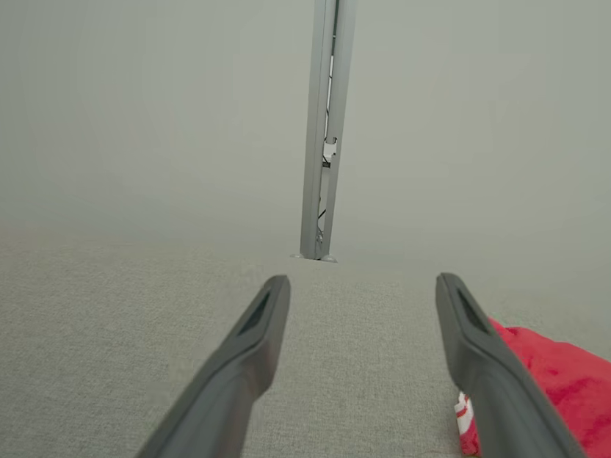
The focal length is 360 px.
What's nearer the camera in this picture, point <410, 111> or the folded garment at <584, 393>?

folded garment at <584, 393>

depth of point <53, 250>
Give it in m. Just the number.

0.491

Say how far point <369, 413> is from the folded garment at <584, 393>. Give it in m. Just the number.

0.171

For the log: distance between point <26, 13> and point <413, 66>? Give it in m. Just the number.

0.770

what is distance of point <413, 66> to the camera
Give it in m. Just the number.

0.709

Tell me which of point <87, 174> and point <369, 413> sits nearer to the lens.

point <369, 413>

